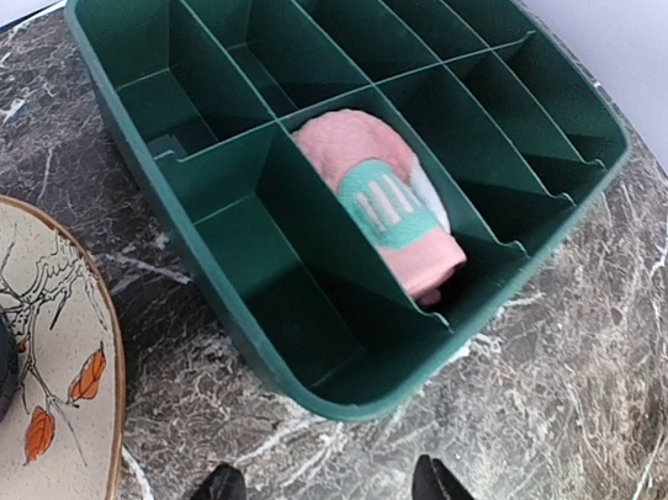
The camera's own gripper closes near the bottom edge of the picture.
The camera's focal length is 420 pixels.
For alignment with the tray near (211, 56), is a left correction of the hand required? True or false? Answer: True.
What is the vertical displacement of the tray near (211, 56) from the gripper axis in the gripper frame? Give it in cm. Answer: 9.9cm up.
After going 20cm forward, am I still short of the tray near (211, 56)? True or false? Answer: False.
